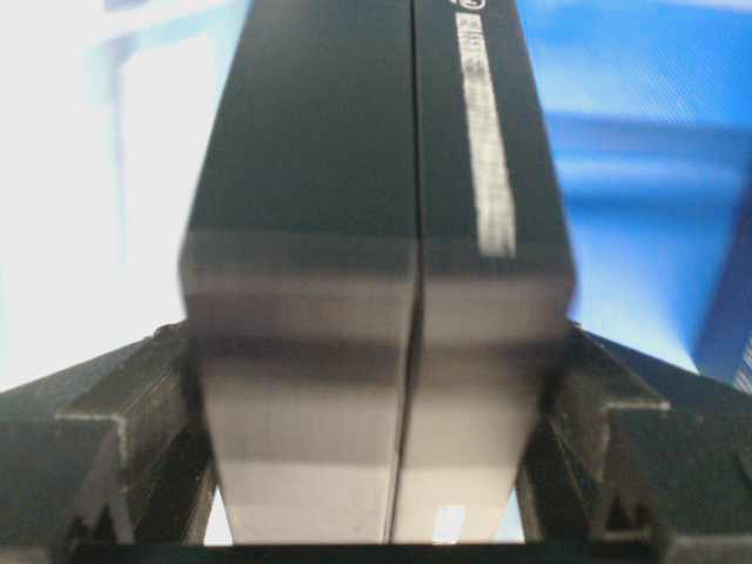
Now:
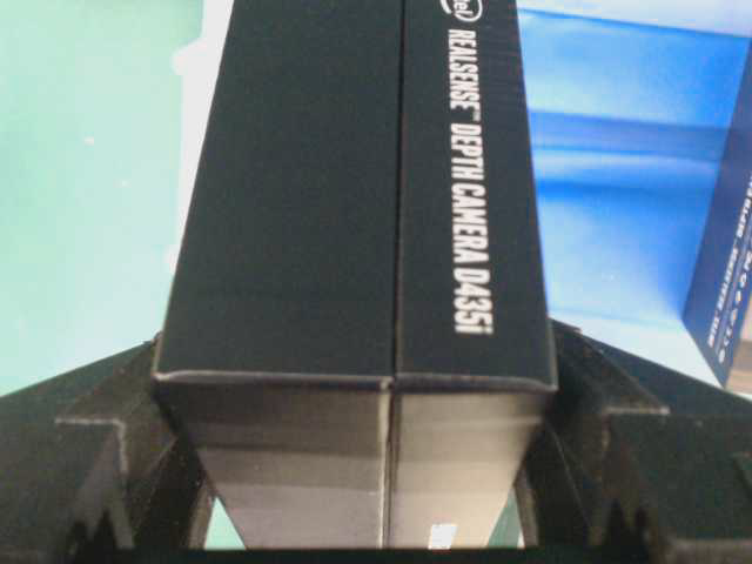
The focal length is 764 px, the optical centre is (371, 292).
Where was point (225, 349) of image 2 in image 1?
moved
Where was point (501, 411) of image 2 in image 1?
moved
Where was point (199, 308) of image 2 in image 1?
moved
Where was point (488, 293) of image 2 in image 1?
moved
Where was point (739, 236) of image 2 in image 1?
out of view
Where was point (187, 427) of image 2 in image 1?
on the gripper
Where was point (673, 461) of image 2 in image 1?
on the gripper
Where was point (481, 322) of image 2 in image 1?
moved
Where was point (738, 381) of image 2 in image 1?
out of view
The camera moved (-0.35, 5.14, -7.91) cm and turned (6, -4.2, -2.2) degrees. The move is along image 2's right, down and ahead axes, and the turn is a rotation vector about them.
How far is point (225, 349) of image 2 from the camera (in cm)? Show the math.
Same point in image 1: it moved, so can't triangulate
Depth ≈ 9.8 cm
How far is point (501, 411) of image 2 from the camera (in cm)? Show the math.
Same point in image 1: it moved, so can't triangulate
Depth ≈ 10.3 cm
